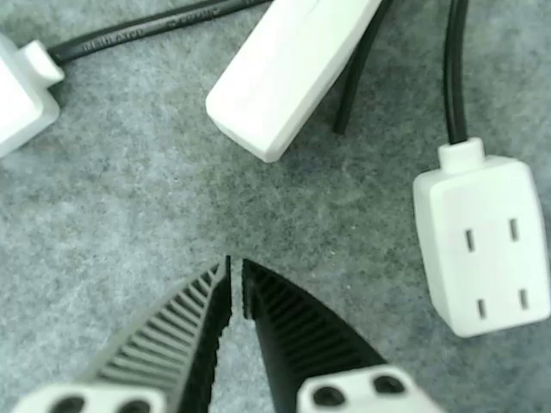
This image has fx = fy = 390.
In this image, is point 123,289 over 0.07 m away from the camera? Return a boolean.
True
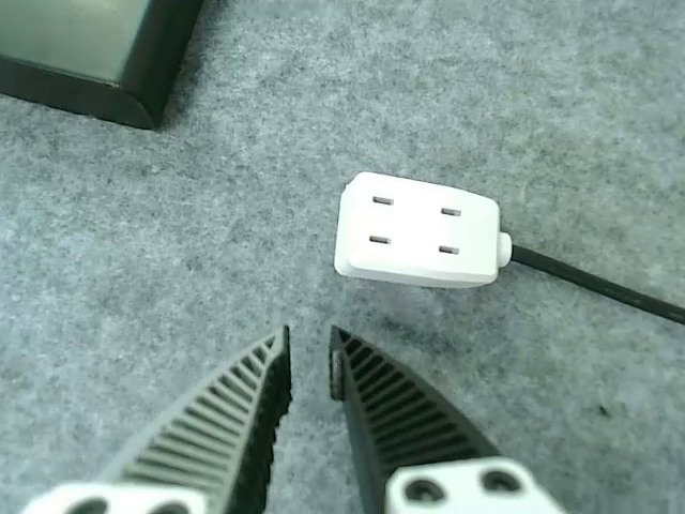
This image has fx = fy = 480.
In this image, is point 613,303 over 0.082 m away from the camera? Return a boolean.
True
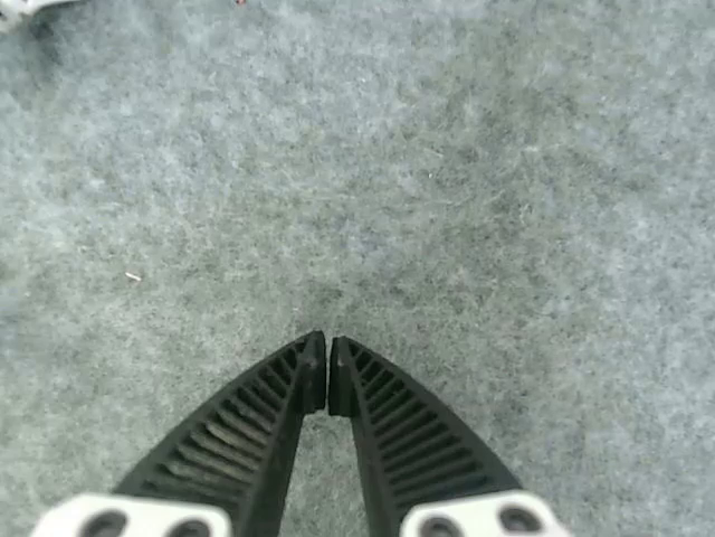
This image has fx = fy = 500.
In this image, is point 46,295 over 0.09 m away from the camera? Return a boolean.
True
